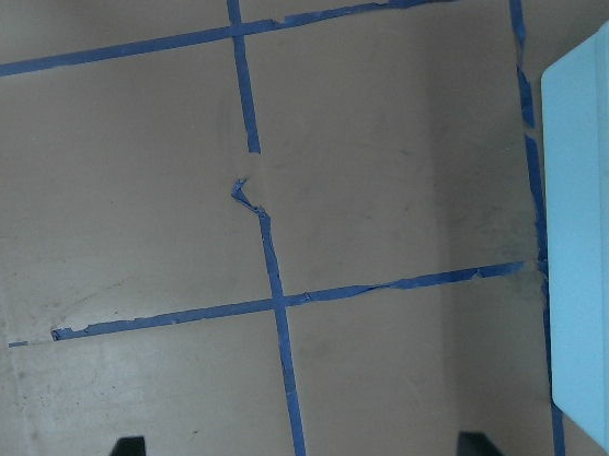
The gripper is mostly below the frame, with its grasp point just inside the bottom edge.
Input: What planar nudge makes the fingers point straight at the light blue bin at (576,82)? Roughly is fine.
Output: Just 23 cm to the right and 18 cm up.
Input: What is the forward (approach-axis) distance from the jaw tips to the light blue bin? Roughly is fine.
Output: Something like 24 cm.
